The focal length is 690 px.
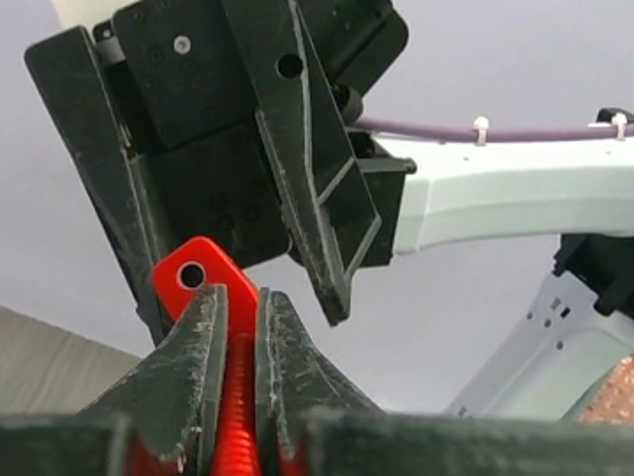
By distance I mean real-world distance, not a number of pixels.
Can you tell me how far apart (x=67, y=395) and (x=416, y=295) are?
16.18 inches

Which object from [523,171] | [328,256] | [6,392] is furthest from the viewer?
[6,392]

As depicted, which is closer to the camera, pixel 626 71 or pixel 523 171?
pixel 523 171

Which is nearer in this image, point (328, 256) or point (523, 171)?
point (328, 256)

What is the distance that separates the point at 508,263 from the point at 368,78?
1.766 ft

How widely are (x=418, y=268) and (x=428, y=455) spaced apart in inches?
31.42

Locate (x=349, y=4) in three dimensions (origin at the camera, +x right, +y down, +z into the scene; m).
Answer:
(0.014, -0.101, 0.301)

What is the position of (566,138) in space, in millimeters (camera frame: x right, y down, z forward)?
(148, -60, 429)

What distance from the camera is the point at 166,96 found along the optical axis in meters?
0.231

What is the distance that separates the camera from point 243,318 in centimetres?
14.9

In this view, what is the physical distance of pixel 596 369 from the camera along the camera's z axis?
48.8 centimetres

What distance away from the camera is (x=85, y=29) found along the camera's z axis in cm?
21.7

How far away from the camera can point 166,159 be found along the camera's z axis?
236mm

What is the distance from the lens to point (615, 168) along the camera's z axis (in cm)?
41.1

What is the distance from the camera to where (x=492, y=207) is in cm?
39.4

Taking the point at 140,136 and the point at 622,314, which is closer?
the point at 140,136

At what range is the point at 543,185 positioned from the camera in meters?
0.400

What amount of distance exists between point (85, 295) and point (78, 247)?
0.063 metres

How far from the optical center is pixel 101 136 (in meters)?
0.209

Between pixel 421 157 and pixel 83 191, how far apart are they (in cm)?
50.4

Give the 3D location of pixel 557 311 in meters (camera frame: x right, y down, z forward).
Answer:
(0.164, 0.050, 0.493)

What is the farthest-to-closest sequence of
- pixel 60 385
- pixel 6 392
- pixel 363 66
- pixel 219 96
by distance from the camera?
pixel 60 385 > pixel 6 392 > pixel 363 66 > pixel 219 96

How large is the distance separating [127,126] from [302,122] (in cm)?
6.5
